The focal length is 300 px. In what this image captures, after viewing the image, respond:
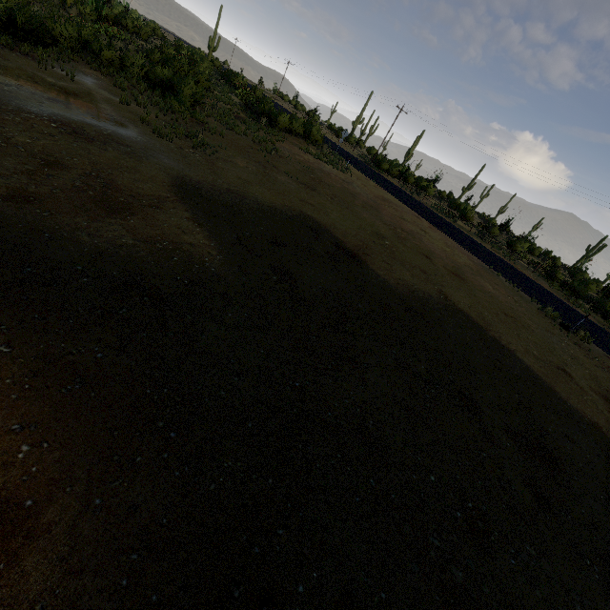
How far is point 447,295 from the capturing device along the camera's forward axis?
1155 cm

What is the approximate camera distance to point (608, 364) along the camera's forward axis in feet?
45.9

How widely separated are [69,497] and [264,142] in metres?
21.7

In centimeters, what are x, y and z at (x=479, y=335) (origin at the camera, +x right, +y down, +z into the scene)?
(562, 99, 980)

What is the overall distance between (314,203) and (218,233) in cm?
754

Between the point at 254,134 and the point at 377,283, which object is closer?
the point at 377,283

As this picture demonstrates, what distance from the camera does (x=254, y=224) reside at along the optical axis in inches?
344

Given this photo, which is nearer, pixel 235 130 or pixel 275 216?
pixel 275 216

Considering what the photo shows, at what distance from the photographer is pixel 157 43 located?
47500 millimetres

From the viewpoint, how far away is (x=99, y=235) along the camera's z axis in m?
5.27

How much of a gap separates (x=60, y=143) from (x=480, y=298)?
605 inches

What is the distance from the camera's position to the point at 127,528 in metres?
2.45

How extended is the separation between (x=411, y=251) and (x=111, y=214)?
40.9ft

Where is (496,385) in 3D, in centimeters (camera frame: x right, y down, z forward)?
(472, 199, 754)

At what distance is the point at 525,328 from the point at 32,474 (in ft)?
50.9

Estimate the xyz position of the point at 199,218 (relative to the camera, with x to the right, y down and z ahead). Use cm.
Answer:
(-255, -209, 738)

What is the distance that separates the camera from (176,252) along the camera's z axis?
5867mm

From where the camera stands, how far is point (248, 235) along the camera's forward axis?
26.2 ft

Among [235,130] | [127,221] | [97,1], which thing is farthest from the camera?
[97,1]

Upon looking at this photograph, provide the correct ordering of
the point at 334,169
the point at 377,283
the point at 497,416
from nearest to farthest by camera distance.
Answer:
the point at 497,416
the point at 377,283
the point at 334,169

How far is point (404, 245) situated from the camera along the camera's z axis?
1493 cm

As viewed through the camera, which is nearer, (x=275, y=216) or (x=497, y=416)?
(x=497, y=416)

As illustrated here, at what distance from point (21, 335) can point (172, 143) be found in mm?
10674
